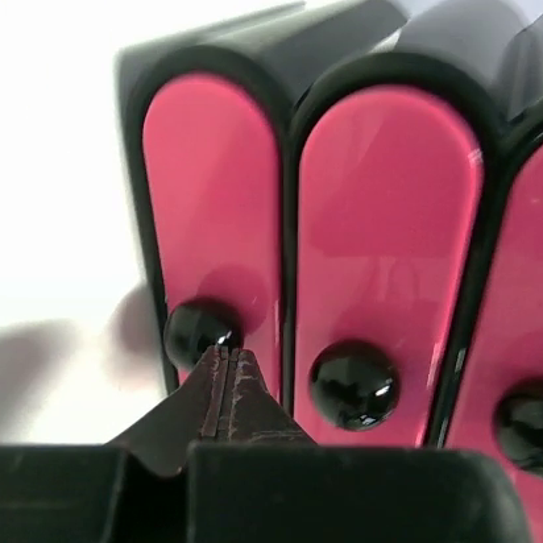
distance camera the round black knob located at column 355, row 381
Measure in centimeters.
16.7 centimeters, roughly.
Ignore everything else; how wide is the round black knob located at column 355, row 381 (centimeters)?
Roughly 3.0 centimeters.
